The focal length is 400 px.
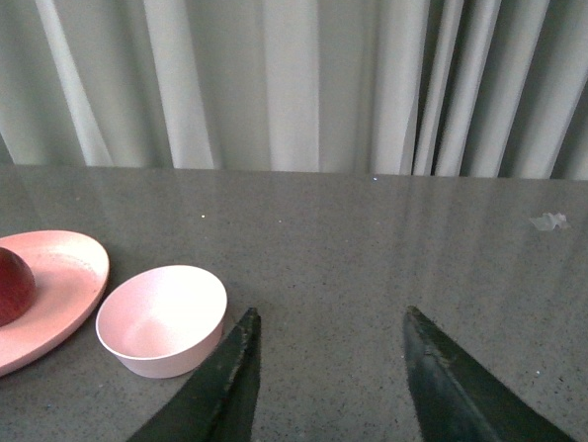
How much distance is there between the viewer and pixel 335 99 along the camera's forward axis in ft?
2.132

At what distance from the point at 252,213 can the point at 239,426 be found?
52.9 centimetres

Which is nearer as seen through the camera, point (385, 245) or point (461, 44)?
point (385, 245)

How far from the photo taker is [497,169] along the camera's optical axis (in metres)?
0.682

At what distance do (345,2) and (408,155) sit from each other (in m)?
0.262

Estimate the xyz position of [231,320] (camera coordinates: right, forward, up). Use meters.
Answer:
(-0.065, 0.411, -0.105)

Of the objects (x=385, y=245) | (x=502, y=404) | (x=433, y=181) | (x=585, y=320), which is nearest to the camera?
(x=502, y=404)

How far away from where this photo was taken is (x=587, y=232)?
54.6cm

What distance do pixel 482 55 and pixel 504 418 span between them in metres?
0.618

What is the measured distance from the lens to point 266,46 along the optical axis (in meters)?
0.623

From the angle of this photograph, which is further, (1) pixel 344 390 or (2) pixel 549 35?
(2) pixel 549 35

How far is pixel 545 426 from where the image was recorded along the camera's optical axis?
0.201 ft

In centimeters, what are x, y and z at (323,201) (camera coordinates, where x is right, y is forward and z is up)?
(4.8, 63.3, 3.2)

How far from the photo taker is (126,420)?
1.047 feet

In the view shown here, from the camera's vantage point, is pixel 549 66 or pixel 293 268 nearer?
pixel 293 268

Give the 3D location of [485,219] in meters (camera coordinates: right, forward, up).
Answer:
(0.288, 0.584, 0.003)

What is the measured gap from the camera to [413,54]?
0.578 metres

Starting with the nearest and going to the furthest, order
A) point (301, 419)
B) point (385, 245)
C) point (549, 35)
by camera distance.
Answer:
point (301, 419), point (385, 245), point (549, 35)

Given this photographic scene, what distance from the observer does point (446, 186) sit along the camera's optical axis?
2.224 ft

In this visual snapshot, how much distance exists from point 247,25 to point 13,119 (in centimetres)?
47.3

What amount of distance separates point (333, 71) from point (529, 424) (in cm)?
62.6

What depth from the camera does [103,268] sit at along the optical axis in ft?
1.529

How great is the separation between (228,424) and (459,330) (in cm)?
38.0
